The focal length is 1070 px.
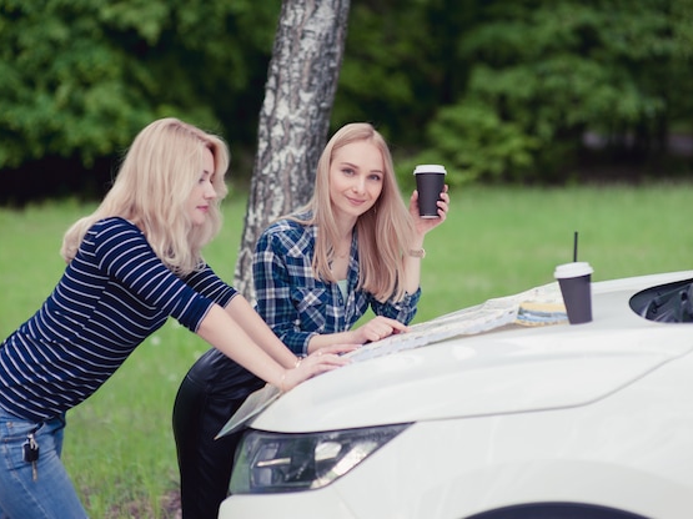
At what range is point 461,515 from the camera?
2.33 metres

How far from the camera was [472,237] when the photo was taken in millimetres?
12695

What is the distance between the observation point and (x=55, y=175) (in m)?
18.5

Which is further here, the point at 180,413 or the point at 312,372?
the point at 180,413

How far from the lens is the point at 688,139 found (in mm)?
31538

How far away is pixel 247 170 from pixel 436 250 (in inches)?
355

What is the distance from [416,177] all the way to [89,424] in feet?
9.49

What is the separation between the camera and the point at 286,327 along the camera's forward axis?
3795mm

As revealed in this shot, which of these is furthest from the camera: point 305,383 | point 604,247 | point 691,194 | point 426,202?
point 691,194

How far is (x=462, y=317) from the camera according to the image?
3095 mm

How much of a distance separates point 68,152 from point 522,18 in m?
8.62

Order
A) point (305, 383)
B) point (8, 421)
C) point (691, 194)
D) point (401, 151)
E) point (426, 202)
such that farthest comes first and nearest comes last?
point (401, 151), point (691, 194), point (426, 202), point (8, 421), point (305, 383)

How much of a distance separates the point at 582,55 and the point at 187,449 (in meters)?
17.3

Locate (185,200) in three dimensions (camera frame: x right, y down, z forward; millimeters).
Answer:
(-486, -179, 3232)

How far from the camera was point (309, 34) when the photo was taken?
17.8 feet

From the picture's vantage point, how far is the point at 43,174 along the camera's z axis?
60.6ft

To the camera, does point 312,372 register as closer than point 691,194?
Yes

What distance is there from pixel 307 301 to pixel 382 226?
0.39 meters

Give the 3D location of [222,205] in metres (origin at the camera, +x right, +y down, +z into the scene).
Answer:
(-1.88, -0.82, 16.26)

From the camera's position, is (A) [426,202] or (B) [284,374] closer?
(B) [284,374]

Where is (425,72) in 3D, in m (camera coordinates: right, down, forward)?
(1.58, -3.75, 21.59)

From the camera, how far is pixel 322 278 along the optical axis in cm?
381

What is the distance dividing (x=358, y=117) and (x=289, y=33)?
15.5m
